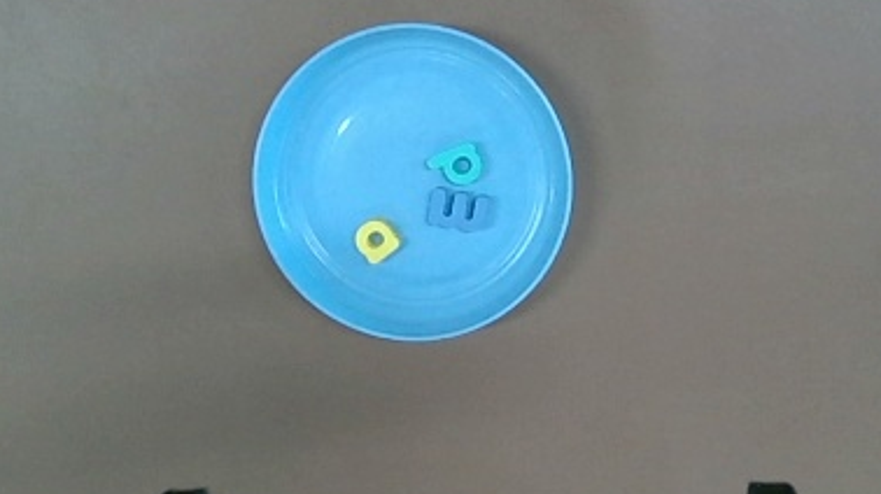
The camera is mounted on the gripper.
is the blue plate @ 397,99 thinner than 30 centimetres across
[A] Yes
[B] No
A
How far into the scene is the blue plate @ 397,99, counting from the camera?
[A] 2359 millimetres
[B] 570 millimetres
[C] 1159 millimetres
B
